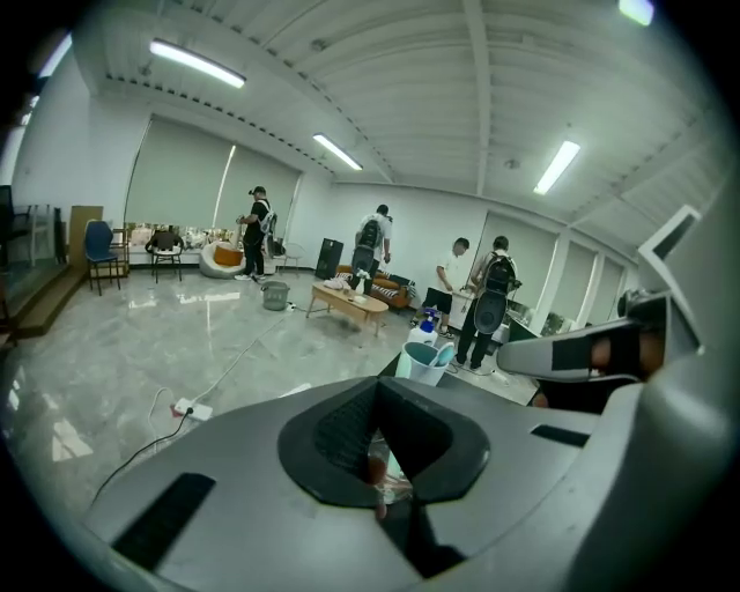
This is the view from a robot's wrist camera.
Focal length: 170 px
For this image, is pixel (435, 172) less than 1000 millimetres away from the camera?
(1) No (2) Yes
(1) No

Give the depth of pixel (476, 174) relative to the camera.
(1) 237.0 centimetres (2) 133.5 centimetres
(1) 237.0 centimetres

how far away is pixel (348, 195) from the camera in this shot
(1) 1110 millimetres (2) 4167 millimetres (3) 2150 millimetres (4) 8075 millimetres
(2) 4167 millimetres

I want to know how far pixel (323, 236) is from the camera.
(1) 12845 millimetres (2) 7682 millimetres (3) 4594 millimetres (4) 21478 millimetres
(3) 4594 millimetres

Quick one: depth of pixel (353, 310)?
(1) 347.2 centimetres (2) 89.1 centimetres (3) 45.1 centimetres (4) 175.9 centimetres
(4) 175.9 centimetres

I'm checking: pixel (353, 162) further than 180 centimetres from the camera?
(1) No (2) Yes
(2) Yes

